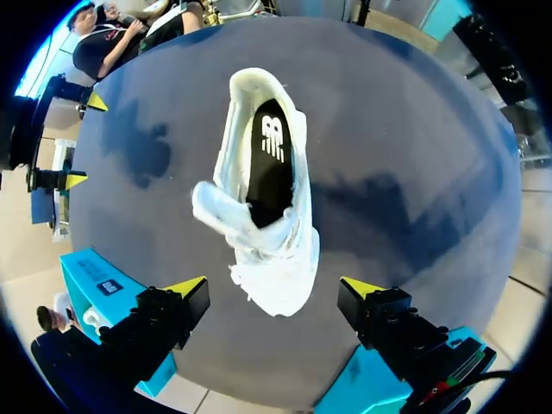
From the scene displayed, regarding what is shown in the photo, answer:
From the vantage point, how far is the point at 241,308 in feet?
0.885

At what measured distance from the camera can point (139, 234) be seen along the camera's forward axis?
299 millimetres

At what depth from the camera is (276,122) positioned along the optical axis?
19.7 centimetres

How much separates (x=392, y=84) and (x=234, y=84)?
272 mm

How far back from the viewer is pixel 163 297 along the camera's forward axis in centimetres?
6.9

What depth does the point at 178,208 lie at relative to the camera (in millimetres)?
278

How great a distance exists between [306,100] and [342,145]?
0.289 feet

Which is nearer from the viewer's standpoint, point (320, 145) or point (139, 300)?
point (139, 300)

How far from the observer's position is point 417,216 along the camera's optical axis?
0.218m

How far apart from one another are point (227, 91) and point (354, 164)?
0.236 meters

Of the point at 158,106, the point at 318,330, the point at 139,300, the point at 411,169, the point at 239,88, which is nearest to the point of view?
the point at 139,300

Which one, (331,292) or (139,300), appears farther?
(331,292)

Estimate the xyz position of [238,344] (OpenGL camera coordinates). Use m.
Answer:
(-0.069, -0.256, -0.277)

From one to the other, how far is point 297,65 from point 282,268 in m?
0.309

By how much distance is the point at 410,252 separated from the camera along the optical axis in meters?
0.222

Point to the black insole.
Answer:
(269,168)

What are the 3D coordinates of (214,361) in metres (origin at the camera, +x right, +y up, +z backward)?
(-0.137, -0.343, -0.292)

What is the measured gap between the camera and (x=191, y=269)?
28.1cm
